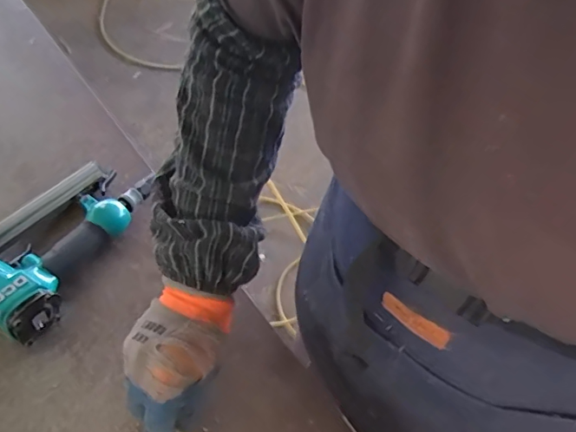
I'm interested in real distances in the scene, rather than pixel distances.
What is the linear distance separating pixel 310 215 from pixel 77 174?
1.093 m

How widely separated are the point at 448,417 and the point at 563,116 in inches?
13.69

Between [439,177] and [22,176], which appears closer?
[439,177]

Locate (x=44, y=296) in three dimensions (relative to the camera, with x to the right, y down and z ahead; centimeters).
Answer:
(-25.3, 8.4, 49.0)

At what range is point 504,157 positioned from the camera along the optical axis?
0.246 meters

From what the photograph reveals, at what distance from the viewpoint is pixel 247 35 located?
37.7 cm

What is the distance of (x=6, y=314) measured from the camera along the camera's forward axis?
0.466m

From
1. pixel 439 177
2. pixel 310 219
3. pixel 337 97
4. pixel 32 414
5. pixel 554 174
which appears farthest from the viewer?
pixel 310 219

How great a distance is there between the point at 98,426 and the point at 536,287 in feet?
1.329

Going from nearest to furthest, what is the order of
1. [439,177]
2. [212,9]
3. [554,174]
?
[554,174]
[439,177]
[212,9]

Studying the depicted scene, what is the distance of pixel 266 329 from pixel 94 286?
20.9 centimetres

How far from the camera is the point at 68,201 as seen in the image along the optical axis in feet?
2.019

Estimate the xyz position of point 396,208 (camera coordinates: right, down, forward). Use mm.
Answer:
(70, -5, 320)

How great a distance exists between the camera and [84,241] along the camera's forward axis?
0.563 meters

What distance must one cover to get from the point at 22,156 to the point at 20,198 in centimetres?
6.2

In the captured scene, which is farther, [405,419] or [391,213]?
[405,419]

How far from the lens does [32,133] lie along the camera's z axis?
756 millimetres

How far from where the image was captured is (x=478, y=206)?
0.899 feet

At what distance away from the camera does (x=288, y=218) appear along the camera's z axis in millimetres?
1374

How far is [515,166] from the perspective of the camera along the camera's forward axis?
0.245 metres

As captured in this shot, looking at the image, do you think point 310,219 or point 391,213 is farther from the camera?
point 310,219

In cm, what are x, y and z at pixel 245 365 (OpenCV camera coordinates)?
(-4.5, 15.9, 51.3)

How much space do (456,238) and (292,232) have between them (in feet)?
3.626
